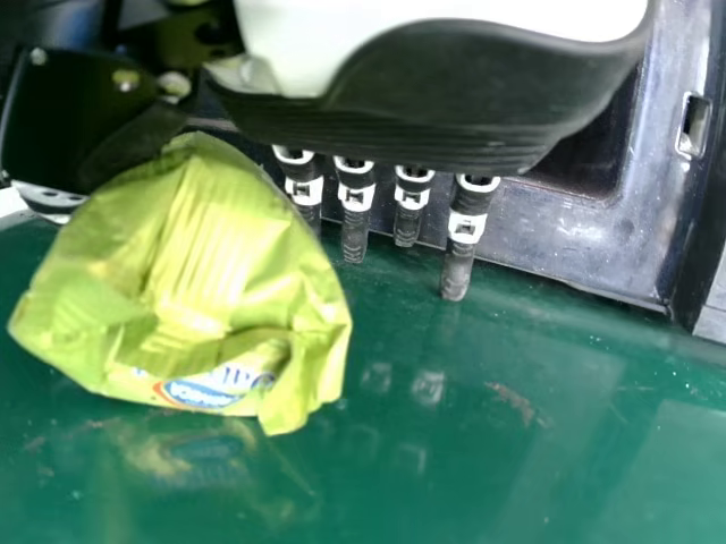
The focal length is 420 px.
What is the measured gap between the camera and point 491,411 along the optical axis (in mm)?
104

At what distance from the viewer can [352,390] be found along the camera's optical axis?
106 millimetres

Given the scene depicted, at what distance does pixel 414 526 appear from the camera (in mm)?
66

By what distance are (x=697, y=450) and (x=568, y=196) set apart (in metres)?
0.12

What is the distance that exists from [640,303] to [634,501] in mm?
127

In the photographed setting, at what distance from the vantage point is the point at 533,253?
0.635 feet

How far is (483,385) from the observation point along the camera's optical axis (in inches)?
4.55

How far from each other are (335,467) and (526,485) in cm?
4.2

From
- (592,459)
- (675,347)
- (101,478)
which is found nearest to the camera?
(101,478)

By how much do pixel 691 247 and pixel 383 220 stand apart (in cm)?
15.2

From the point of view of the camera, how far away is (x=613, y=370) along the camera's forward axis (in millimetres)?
130

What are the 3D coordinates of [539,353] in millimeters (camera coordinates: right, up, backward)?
(58, -39, -139)

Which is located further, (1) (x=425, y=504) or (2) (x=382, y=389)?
(2) (x=382, y=389)

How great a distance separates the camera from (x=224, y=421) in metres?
0.09

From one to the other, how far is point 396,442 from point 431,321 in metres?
0.07

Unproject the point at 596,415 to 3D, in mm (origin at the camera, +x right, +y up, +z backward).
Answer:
(64, -50, -105)

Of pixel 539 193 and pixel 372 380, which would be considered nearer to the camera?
pixel 372 380

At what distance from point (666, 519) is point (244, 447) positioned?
0.10m

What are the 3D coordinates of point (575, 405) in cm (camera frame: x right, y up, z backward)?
(5.9, -4.8, -10.9)

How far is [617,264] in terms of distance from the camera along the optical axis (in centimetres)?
17.7

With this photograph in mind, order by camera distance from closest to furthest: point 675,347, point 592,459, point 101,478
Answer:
point 101,478 → point 592,459 → point 675,347

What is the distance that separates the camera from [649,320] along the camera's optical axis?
0.553 feet

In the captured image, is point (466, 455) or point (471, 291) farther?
point (471, 291)
